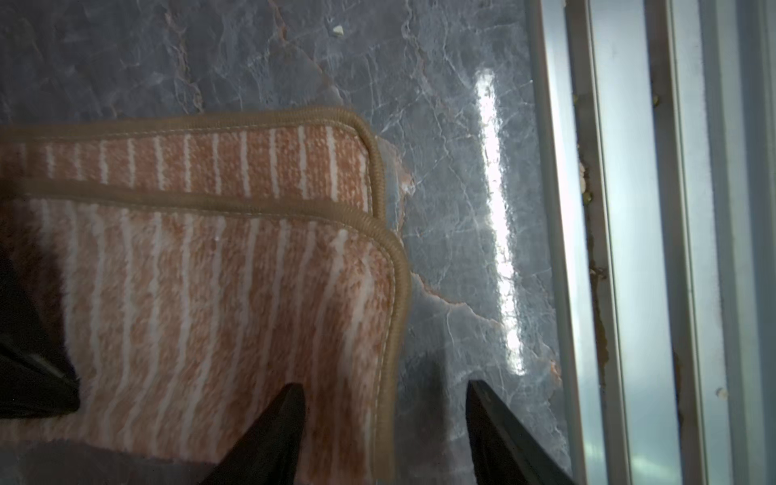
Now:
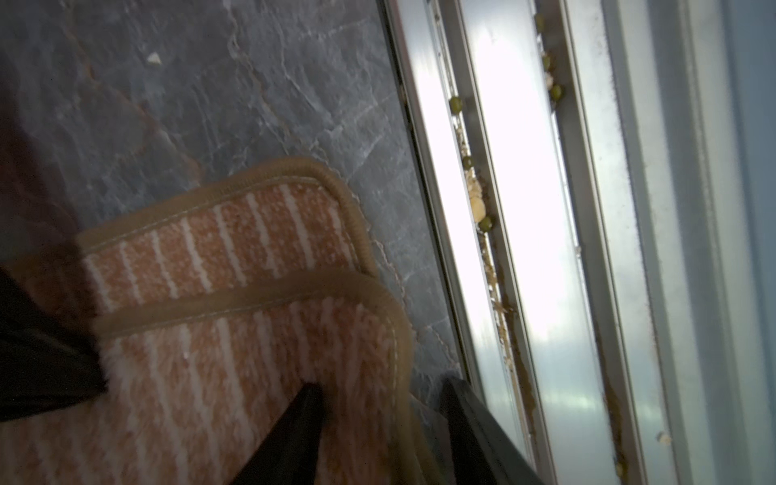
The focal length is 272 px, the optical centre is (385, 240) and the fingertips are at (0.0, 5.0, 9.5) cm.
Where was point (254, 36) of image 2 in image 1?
[423, 23]
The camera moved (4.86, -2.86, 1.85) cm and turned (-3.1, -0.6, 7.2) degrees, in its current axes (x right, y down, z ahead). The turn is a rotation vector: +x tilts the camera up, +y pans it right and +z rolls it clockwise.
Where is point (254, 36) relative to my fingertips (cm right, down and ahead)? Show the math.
Same point in image 1: (423, 23)
Lens distortion: small
With the camera's turn undone = (423, 23) rotated by (3.1, 0.6, -7.2) degrees = (398, -6)
Shift in x = 398 − 254 = 144 px
Pixels from centre = 398 − 385 = 13 px
Depth = (focal length × move right − pixels from centre × move ahead) ÷ shift = (272 × 4.86 − 13 × 1.85) ÷ 144 = (1321.92 − 24.05) ÷ 144 = 1297.87 ÷ 144 = 9.0 cm
Right of the camera ≈ -4.4 cm
Down from the camera ≈ -6.4 cm
Offset = (right, down, depth) − fingertips = (-4.4, -6.4, 9.0) − (0.0, 5.0, 9.5) = (-4.4, -11.4, -0.5) cm
Between the fingers? no
